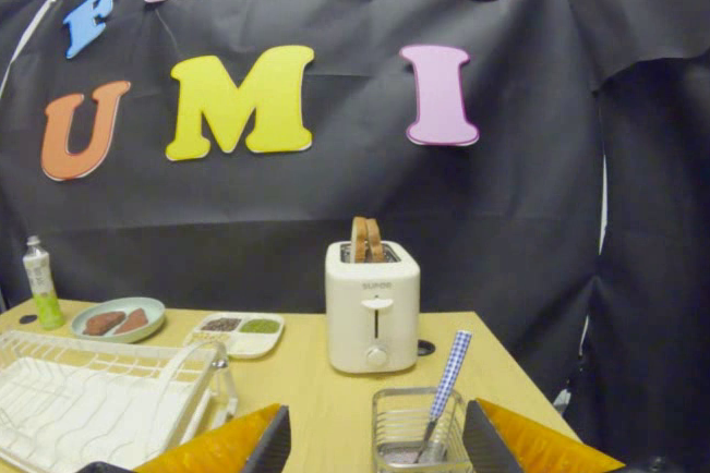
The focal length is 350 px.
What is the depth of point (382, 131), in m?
0.699
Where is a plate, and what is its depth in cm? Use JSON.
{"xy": [129, 303], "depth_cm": 65.2}
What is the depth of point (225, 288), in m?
0.744
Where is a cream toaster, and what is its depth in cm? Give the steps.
Pixel: (375, 287)
Edge pixels: (325, 306), (419, 306)
Span in pixels = 419 - 325 = 94 px
True span ≈ 12.2 cm
Depth = focal length * true span / span in pixels = 350 * 12.2 / 94 = 45.4 cm
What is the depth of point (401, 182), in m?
0.728
